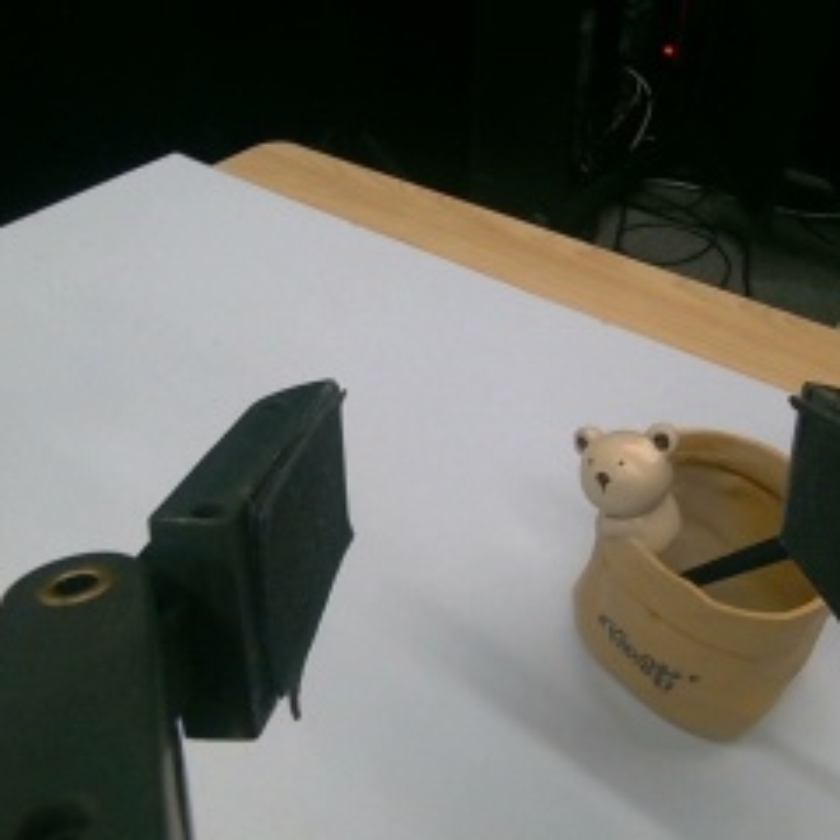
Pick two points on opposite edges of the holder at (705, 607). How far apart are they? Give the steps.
Actual size ≈ 10.2 cm
Edges: (701, 428), (701, 736)
Size in the image = 736 − 428 = 308 px
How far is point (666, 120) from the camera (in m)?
1.897
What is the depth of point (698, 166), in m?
1.941
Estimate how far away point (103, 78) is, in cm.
113.3
